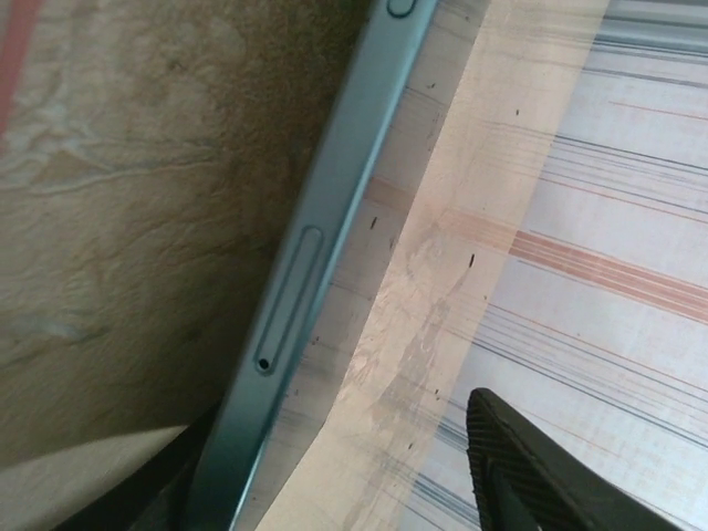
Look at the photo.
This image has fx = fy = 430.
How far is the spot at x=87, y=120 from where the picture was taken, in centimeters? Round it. 5 centimeters
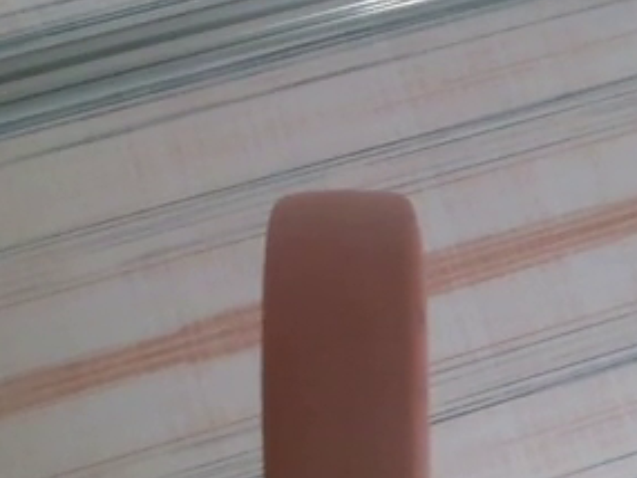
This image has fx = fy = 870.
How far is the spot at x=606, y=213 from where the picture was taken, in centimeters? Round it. 76 centimeters
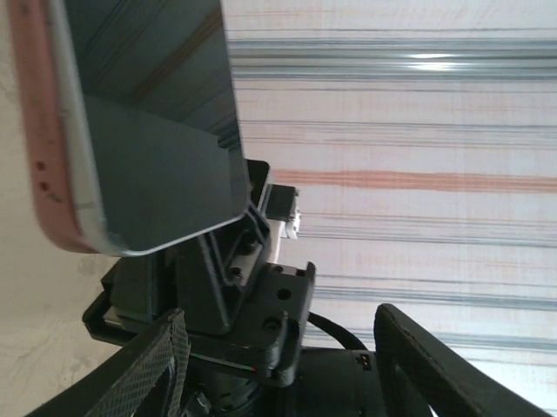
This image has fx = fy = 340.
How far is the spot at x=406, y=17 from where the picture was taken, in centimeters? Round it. 60 centimeters
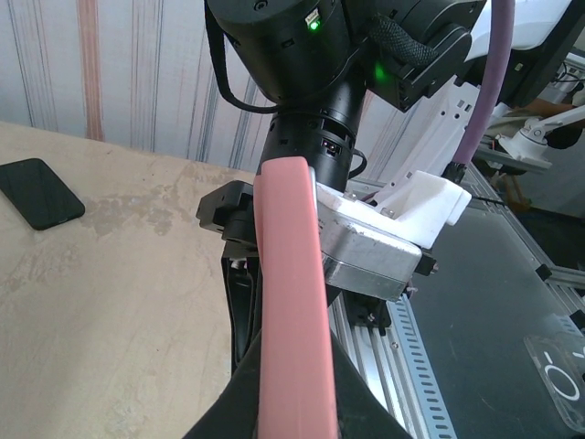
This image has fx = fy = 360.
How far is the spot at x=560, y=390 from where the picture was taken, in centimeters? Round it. 56 centimeters
